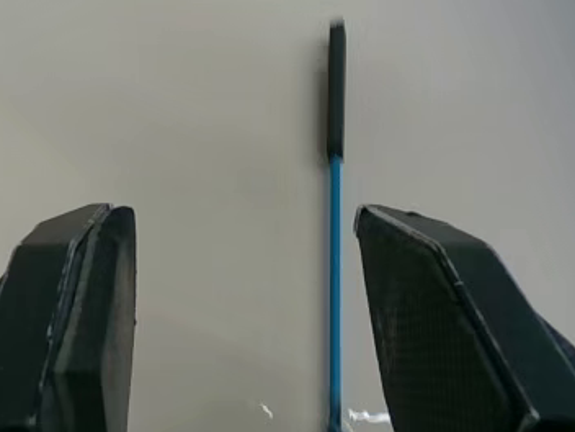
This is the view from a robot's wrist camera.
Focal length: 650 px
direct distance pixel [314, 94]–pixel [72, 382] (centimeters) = 12.3
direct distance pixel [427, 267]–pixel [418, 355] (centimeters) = 1.1
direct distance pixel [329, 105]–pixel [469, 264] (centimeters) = 9.9
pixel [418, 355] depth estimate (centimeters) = 7.8
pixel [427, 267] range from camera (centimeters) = 7.5
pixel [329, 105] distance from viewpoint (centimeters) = 16.5
